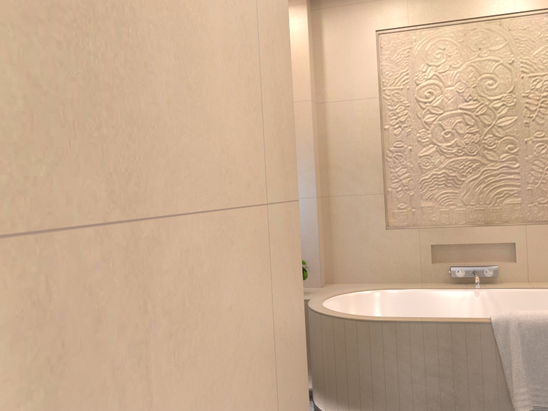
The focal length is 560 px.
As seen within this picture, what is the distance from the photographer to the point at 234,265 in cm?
63

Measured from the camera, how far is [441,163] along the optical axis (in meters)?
3.69

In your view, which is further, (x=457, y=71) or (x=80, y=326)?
(x=457, y=71)

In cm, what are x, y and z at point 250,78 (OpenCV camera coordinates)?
(-3, -16, 73)

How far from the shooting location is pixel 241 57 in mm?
689

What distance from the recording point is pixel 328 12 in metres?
3.81

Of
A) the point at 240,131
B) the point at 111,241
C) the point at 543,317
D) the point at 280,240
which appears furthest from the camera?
the point at 543,317

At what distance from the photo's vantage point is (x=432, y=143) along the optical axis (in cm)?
369

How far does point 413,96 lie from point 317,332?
170cm

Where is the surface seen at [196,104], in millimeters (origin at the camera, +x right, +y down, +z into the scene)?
(-75, -97, 542)

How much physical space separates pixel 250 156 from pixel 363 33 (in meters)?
3.29

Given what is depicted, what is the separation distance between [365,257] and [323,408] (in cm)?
113

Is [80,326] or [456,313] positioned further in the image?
[456,313]

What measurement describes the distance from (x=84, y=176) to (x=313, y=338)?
2856 mm

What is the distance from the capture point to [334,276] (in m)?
3.86

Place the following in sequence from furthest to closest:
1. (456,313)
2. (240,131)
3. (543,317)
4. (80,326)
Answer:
(456,313)
(543,317)
(240,131)
(80,326)

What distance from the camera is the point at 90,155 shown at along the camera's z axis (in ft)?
1.19

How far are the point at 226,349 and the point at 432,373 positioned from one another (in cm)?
233

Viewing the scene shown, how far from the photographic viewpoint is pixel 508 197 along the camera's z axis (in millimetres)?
3591

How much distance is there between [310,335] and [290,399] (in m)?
2.36

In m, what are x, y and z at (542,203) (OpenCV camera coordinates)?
(1.67, -0.01, 3.53)

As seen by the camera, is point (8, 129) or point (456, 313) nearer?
point (8, 129)

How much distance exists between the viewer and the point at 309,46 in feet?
12.1
